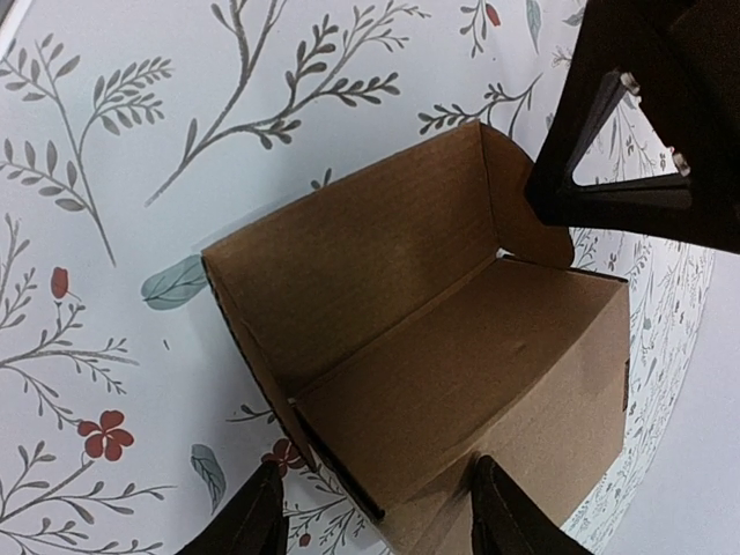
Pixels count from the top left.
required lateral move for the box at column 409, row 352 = right
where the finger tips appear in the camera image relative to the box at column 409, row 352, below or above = below
